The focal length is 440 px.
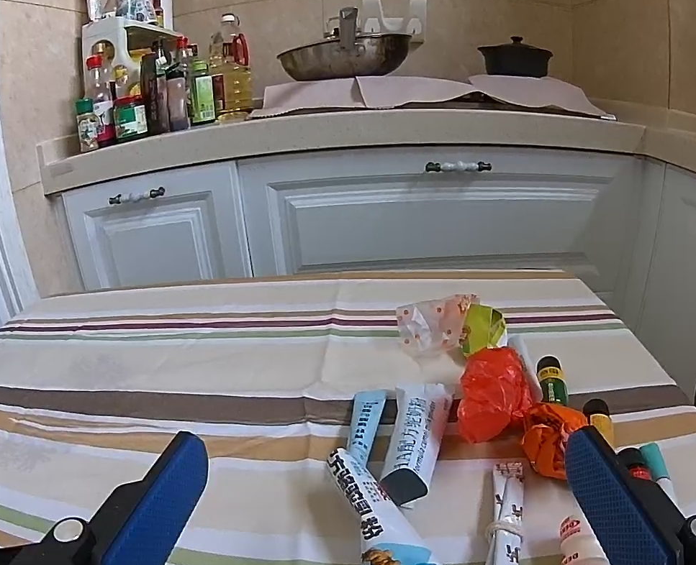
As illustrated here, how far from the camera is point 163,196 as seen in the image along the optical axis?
0.77 metres

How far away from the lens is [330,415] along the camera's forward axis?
0.997 ft

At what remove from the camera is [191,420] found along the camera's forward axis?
0.31 metres

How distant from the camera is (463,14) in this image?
43.77 inches

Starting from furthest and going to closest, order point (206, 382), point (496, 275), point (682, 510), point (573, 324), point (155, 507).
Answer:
point (496, 275), point (573, 324), point (206, 382), point (682, 510), point (155, 507)

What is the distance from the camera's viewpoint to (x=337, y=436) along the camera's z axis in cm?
28.3

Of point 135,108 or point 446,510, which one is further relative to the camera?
point 135,108

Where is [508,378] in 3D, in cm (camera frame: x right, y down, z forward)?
(9.7, 5.8, 25.0)

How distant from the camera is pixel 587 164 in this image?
0.75 m

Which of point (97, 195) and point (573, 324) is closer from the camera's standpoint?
point (573, 324)

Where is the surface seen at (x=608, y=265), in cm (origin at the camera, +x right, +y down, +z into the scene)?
(56.4, -4.5, 84.3)

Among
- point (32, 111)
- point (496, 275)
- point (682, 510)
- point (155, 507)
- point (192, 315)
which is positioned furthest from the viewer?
point (32, 111)

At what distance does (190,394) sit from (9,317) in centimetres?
58.2

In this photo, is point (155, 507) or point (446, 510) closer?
point (155, 507)

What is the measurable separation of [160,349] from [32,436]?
15.6 cm

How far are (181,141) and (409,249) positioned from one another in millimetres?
469

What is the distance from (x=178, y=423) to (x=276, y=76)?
3.738 ft

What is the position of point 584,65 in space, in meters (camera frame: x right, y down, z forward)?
(0.700, -0.681, 1.092)

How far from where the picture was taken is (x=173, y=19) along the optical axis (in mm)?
1105

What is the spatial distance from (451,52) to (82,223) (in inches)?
42.50

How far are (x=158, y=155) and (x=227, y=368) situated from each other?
0.53 metres

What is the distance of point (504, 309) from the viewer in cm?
43.1

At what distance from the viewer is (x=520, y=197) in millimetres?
786
